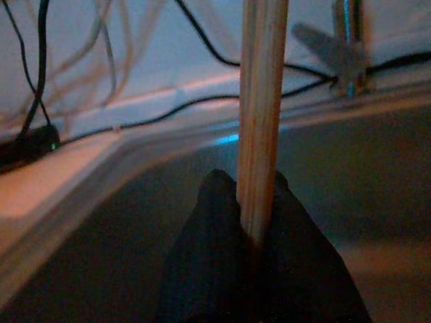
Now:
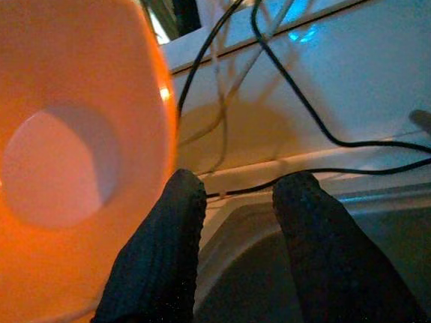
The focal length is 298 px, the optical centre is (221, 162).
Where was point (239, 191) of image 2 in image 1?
[135, 124]
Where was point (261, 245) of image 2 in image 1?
[149, 173]
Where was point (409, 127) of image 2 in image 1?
[299, 51]
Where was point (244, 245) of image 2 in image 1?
[129, 173]
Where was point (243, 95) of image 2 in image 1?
[130, 13]
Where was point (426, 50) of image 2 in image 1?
out of view
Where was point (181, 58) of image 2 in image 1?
out of view
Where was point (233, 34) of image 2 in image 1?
out of view
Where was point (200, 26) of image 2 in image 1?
out of view
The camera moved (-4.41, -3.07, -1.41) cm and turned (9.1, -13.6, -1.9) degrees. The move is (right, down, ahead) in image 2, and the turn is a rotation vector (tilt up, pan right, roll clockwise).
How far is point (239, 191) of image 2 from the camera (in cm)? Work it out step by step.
Match in image 1: (135, 124)
Lens distortion: small
Without the rotation = (135, 124) rotated by (-9.1, 13.6, 1.9) degrees = (209, 171)
Shift in x = 209 - 239 = -30 px
Pixels from centre = 209 - 221 = -12 px
Depth = (focal length × move right - pixels from centre × move ahead) / shift = (298 × (-4.41) - (-12) × (-1.41)) / (-30) = (-1314.18 - 16.92) / (-30) = -1331.1 / (-30) = 44.4 cm
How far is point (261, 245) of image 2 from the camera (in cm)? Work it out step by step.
Match in image 1: (149, 173)
Lens distortion: small
Without the rotation = (149, 173) rotated by (-9.1, 13.6, 1.9) degrees = (219, 219)
Shift in x = 219 - 261 = -42 px
Pixels from centre = 219 - 221 = -2 px
Depth = (focal length × move right - pixels from centre × move ahead) / shift = (298 × (-4.41) - (-2) × (-1.41)) / (-42) = (-1314.18 - 2.82) / (-42) = -1317 / (-42) = 31.4 cm
